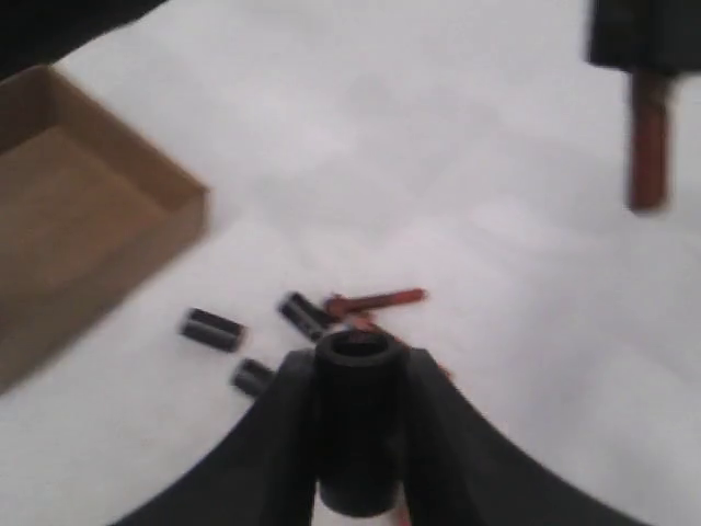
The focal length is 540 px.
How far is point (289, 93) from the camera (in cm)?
46.6
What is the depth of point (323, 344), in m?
0.108
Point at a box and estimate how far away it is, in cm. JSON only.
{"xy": [76, 220], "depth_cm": 35.3}
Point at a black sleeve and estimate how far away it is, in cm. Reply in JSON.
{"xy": [357, 429], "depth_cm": 10.2}
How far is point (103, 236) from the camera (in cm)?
34.9
